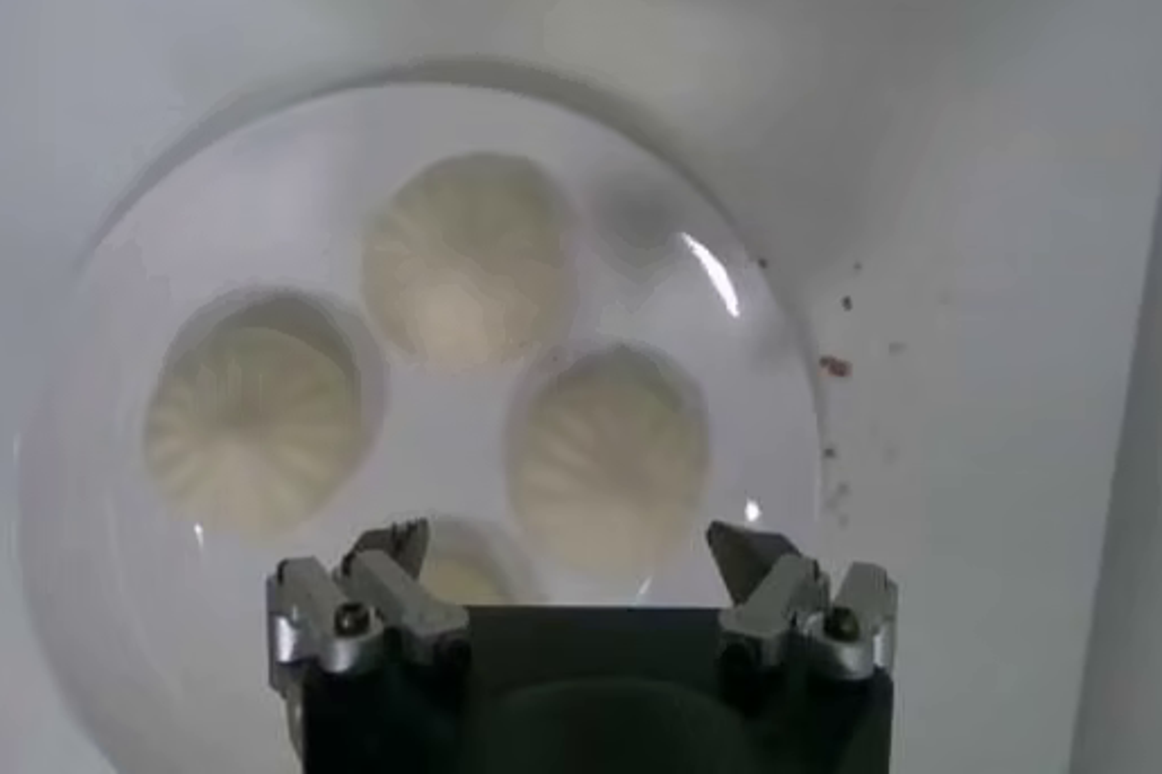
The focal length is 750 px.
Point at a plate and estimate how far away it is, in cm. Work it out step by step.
Position in the image: (244, 226)
Opposite edges: (21, 539), (753, 261)
Size in pixels = √((753 - 21)² + (539 - 261)²) = 783 px
Actual size ≈ 30.0 cm
Distance from the camera = focal length × actual size / size in pixels = 750 × 30.0 / 783 = 28.7 cm
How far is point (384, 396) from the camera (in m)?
0.308
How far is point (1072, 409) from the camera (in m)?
0.350
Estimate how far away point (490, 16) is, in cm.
31.7
